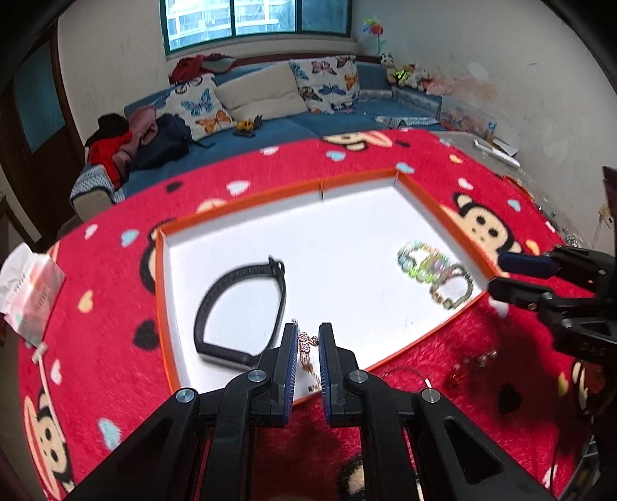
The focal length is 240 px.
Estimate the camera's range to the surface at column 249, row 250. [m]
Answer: Its depth is about 0.227 m.
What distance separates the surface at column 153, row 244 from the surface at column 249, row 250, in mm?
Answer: That's roughly 128 mm.
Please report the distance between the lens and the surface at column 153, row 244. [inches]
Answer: Close to 9.4 in.
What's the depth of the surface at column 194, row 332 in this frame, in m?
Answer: About 0.155 m.
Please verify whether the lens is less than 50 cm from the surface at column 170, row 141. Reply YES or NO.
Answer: NO
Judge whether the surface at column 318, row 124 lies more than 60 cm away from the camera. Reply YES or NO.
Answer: YES
